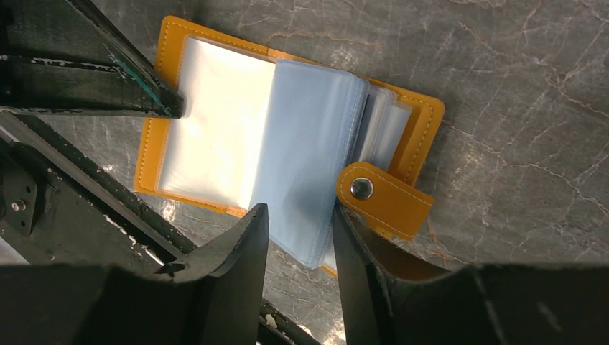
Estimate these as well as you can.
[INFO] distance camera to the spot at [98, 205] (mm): 261
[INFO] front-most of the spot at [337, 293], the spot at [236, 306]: spot at [236, 306]
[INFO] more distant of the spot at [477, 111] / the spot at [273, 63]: spot at [273, 63]
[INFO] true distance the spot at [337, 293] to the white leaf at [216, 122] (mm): 127
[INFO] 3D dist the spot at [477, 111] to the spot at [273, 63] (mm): 105
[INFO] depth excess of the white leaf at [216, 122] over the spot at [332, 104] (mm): 43
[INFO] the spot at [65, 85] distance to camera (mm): 149
